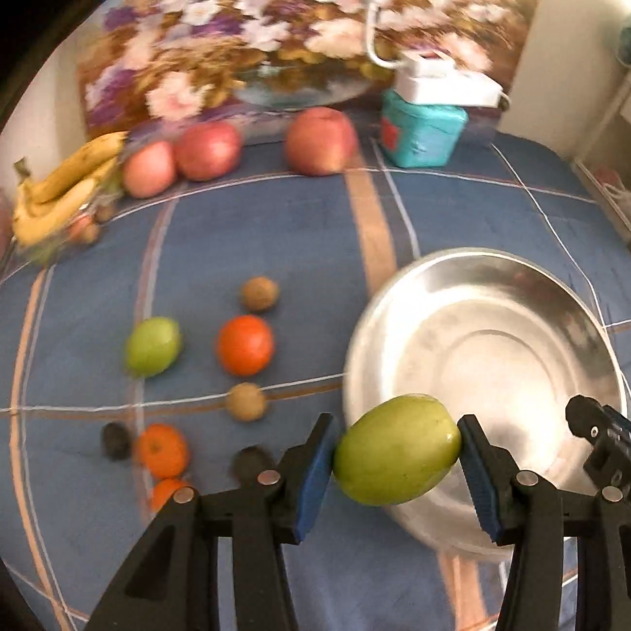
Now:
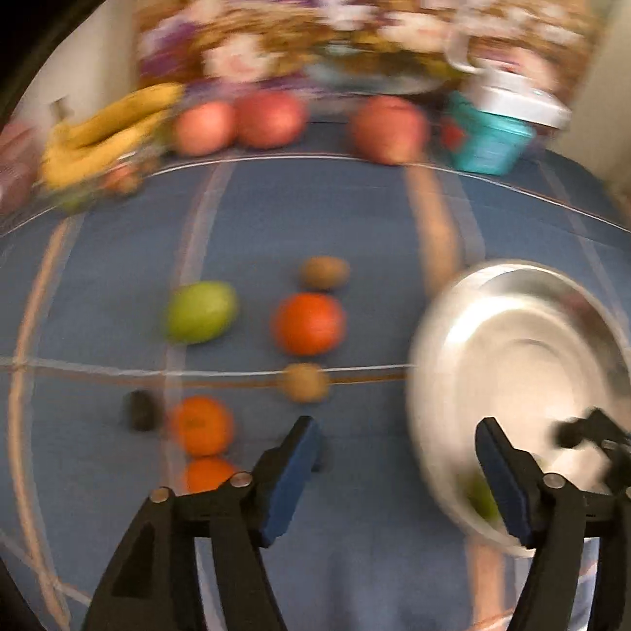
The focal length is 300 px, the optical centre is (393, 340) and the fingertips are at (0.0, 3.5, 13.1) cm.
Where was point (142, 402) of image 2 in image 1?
[117, 433]
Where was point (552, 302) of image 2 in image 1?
[505, 286]
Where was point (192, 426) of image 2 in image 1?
[154, 452]
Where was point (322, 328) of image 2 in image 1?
[259, 347]
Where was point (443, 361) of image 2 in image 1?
[382, 365]
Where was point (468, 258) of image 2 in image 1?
[411, 254]
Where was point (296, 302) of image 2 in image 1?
[235, 325]
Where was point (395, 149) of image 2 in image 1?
[329, 158]
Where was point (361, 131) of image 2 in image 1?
[294, 147]
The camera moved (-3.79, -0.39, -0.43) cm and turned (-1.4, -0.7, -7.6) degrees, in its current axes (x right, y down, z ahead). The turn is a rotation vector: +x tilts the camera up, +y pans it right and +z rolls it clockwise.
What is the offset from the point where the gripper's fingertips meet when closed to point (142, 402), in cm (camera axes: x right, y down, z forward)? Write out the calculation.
In image 1: (117, 433)
Lens distortion: too large to triangulate
Estimated depth ≈ 13.3 cm
Right of the camera ≈ -15.5 cm
Down from the camera ≈ 3.8 cm
From the fingertips = (right, down, depth) − fingertips = (-15.5, 3.8, 13.3) − (0.0, 3.5, 13.1) = (-15.5, 0.3, 0.2) cm
Between the fingers? no
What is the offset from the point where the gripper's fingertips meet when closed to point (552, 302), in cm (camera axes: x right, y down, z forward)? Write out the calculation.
In image 1: (505, 286)
Lens distortion: too large to triangulate
Estimated depth ≈ 24.0 cm
Right of the camera ≈ 14.3 cm
Down from the camera ≈ -3.4 cm
From the fingertips = (right, down, depth) − fingertips = (14.3, -3.4, 24.0) − (0.0, 3.5, 13.1) = (14.3, -6.9, 10.9) cm
Between the fingers? no
